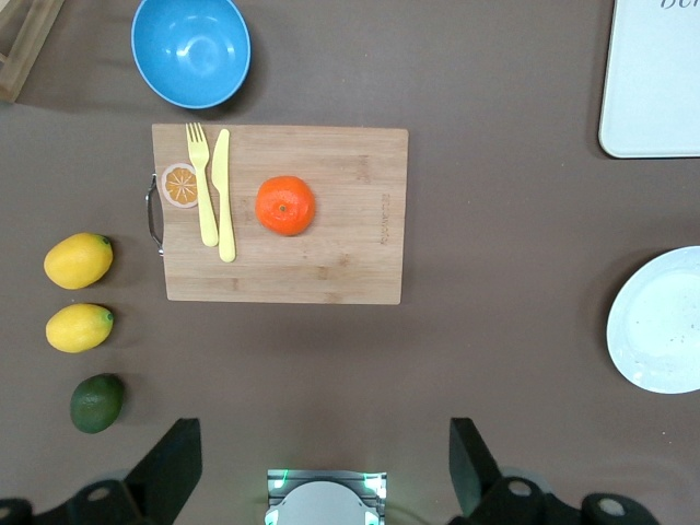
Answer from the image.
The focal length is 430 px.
depth of the blue bowl at column 190, row 49 (mm): 518
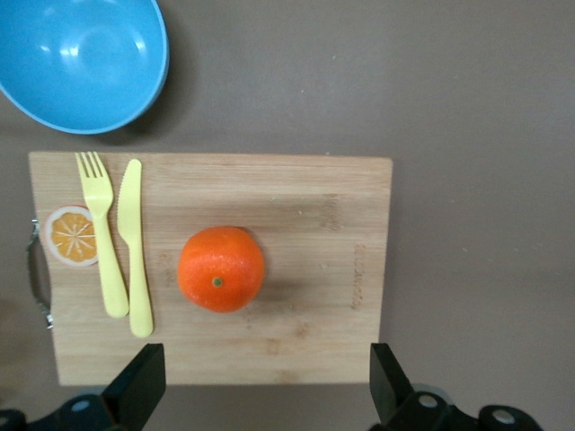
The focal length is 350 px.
depth of the orange at column 221, row 268 (mm): 279
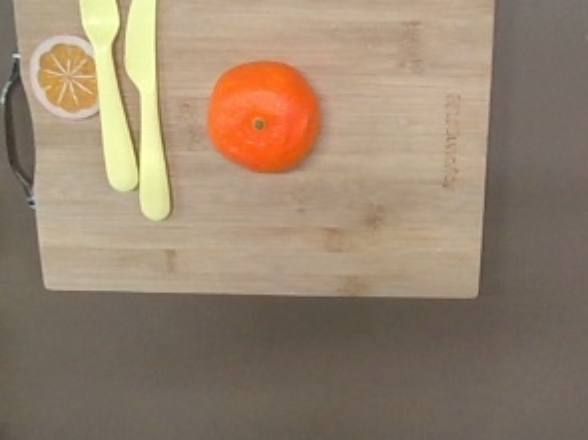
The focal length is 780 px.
depth of the surface at column 405, row 124 (mm): 548
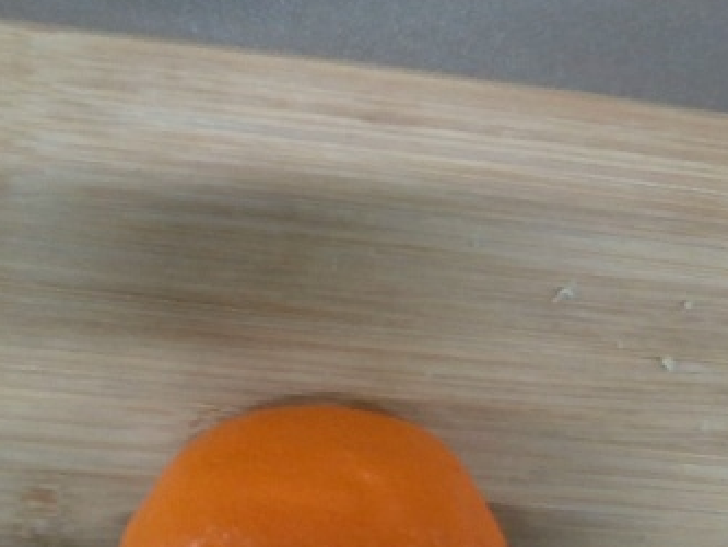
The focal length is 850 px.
depth of the surface at column 602, row 233 (mm): 176
